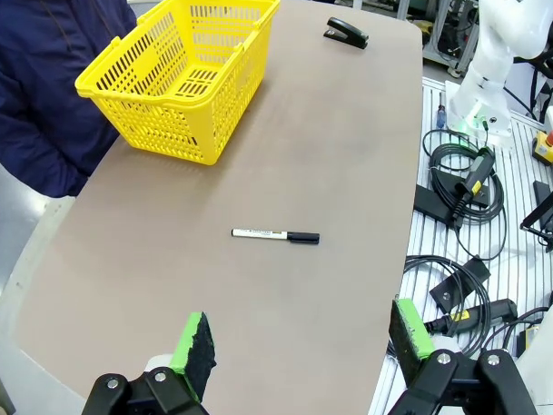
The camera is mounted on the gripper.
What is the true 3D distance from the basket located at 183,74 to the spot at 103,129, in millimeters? 228 millimeters
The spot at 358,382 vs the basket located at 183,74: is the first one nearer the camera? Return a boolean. True
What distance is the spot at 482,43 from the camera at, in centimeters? 64.9 centimeters
